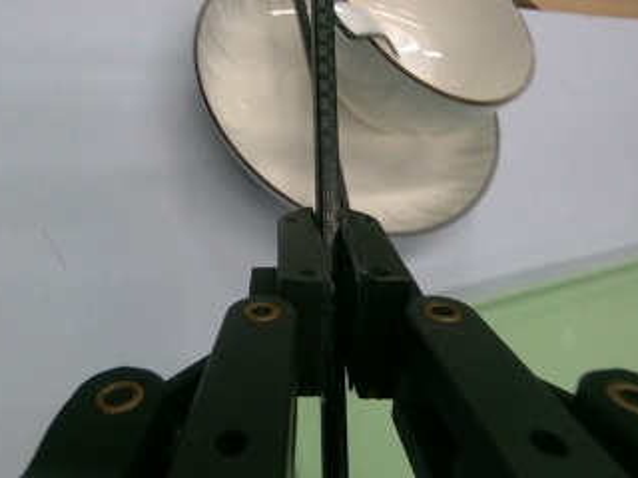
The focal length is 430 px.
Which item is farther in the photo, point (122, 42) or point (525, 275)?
point (525, 275)

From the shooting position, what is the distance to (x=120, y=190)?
19.8 cm

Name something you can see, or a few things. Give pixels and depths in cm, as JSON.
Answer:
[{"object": "chopstick", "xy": [327, 150], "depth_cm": 9.8}, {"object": "plate", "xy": [417, 180], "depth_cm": 26.1}]

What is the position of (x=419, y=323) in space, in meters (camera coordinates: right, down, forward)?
(0.016, 0.014, 0.073)

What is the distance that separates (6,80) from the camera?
0.638 ft

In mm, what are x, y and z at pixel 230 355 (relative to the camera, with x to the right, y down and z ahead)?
(-13, 17, 62)

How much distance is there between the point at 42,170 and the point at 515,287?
268 mm

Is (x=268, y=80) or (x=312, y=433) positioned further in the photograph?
(x=268, y=80)

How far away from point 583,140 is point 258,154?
27.7cm

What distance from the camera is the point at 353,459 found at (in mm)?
196

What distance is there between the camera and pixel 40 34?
0.209 m

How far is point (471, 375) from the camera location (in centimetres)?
6.2

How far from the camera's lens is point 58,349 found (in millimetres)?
166

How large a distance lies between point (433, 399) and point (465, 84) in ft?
0.730

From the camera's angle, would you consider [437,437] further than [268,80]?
No

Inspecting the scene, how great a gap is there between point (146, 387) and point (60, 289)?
14.4cm

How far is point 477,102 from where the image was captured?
7.82 inches

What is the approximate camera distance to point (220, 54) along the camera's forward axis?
22.9 cm
